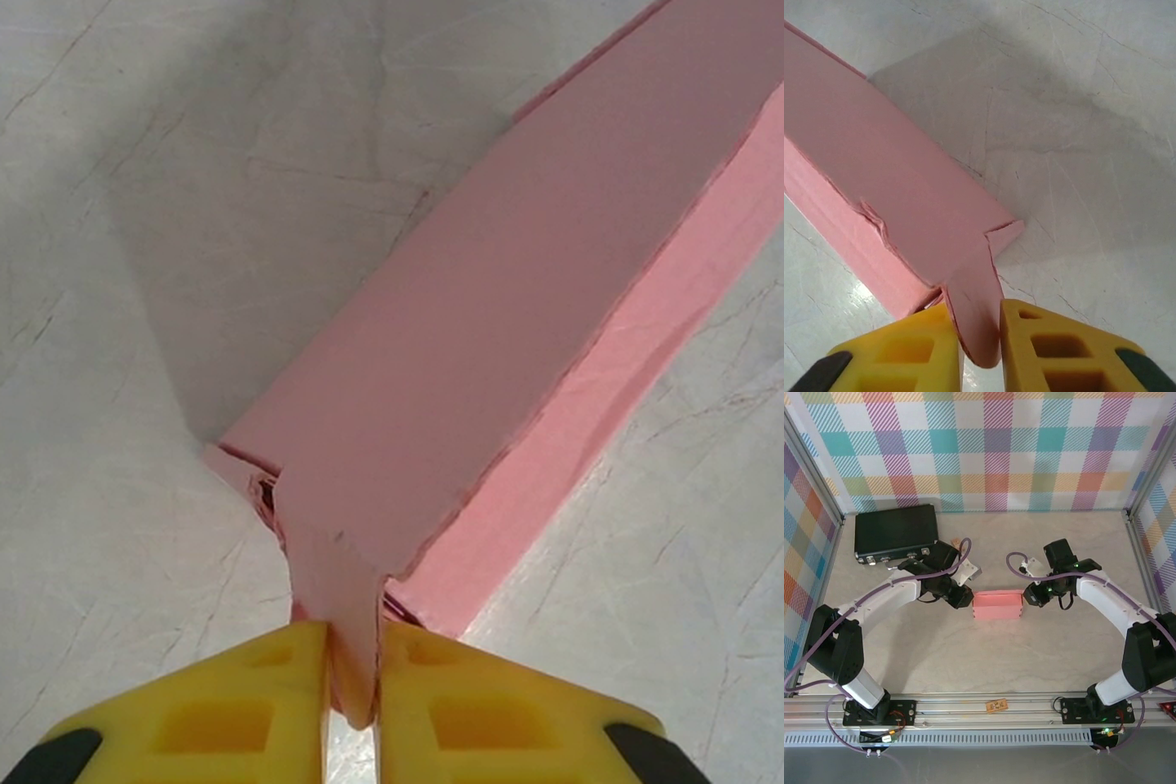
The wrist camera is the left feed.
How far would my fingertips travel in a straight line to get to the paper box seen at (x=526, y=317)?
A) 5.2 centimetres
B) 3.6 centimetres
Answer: A) 5.2 centimetres
